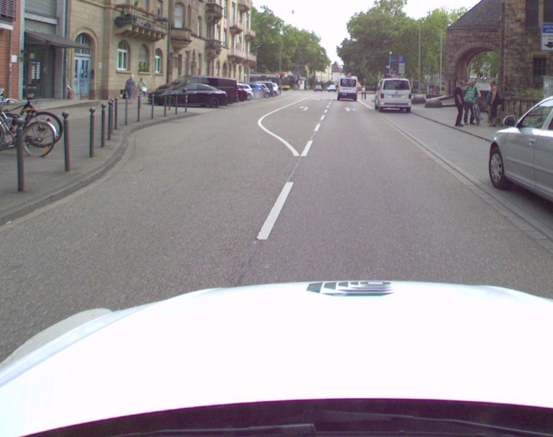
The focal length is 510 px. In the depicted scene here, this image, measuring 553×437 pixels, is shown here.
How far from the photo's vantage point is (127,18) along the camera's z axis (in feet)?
98.0

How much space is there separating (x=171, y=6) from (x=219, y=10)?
1243 centimetres

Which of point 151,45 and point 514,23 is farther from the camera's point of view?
point 151,45

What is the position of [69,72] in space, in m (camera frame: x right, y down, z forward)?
(-10.50, -7.40, 26.78)

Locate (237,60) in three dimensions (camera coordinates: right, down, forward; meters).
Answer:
(-5.07, -19.81, 64.40)

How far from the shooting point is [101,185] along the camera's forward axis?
26.5ft

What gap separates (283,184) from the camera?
790 centimetres

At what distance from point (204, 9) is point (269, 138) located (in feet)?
133

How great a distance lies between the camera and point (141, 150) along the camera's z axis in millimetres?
11981

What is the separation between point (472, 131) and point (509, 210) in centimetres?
1069

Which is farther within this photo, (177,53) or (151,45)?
(177,53)

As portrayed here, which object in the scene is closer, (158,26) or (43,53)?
(43,53)

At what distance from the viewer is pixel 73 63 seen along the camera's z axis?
2737cm

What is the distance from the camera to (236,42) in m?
65.8

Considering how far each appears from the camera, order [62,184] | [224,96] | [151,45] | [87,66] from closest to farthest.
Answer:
[62,184], [87,66], [224,96], [151,45]

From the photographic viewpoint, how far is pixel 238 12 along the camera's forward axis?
65.8 m

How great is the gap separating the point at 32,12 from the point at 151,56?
13118 mm

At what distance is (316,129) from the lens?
56.7 ft

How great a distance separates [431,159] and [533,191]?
396cm

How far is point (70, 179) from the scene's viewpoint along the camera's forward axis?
803 cm

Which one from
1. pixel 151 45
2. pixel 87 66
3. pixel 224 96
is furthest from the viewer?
pixel 151 45

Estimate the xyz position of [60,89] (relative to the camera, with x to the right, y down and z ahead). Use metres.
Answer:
(-10.62, -6.41, 26.28)

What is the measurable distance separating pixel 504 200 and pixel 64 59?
81.5 feet
